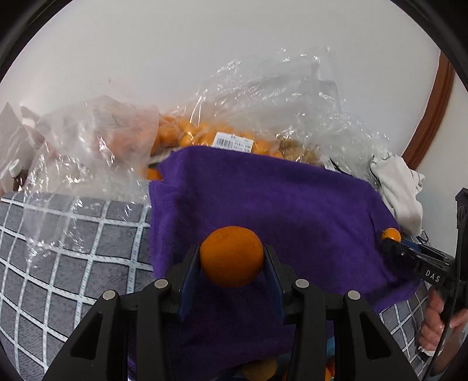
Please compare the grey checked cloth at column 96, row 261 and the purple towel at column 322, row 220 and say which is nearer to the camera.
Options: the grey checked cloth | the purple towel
the grey checked cloth
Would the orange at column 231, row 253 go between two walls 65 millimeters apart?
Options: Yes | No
Yes
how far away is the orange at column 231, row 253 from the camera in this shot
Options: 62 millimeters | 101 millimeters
101 millimeters
